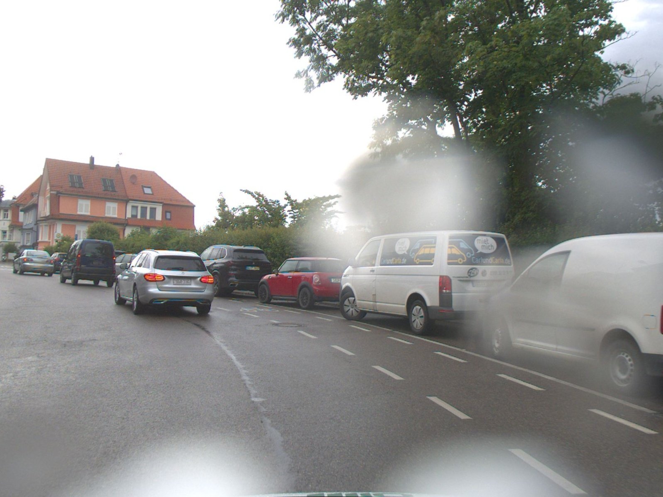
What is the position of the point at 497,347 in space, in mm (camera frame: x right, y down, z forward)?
(2575, 1466, 10439)

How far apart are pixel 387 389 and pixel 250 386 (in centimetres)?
162

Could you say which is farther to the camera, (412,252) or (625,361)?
(412,252)

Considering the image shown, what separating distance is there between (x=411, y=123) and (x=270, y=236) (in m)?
12.4

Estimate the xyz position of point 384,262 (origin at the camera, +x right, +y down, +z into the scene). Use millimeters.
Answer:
(1156, 293, 14505)

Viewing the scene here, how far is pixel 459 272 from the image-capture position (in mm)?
12599

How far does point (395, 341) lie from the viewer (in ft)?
40.9

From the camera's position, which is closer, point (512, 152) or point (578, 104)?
point (578, 104)

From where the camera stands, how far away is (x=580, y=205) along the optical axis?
1639cm

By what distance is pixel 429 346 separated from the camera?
1192 cm

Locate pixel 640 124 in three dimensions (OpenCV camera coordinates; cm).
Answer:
(865, -330, 1884)

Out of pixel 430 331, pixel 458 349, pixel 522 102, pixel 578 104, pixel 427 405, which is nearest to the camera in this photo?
pixel 427 405

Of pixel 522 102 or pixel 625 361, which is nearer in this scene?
pixel 625 361

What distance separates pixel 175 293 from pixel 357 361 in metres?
6.14

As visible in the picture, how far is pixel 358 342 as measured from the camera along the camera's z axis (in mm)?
12283

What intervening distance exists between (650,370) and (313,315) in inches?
432

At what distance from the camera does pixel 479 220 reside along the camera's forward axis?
20104 millimetres

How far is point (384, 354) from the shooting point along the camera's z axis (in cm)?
1063

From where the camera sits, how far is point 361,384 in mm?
8124

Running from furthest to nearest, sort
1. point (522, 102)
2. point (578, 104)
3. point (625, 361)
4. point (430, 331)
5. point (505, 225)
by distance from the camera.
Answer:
point (505, 225) → point (522, 102) → point (578, 104) → point (430, 331) → point (625, 361)

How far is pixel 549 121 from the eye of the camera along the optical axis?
1592 centimetres

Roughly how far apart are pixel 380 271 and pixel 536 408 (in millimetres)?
7692

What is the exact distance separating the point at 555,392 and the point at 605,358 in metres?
0.73
